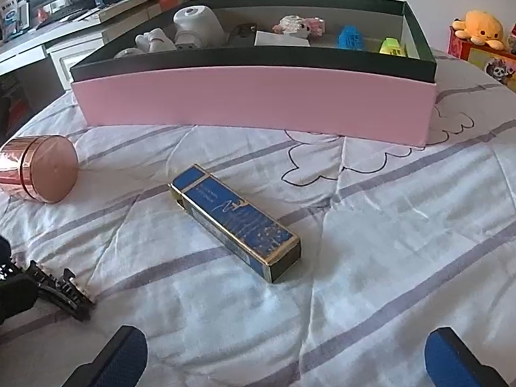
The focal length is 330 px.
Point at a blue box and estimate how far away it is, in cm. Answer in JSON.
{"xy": [249, 232], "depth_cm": 13.9}
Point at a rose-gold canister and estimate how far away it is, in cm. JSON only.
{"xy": [36, 168], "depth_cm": 15.7}
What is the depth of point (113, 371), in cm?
8.2
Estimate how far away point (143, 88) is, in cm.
20.5
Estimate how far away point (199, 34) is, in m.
0.291
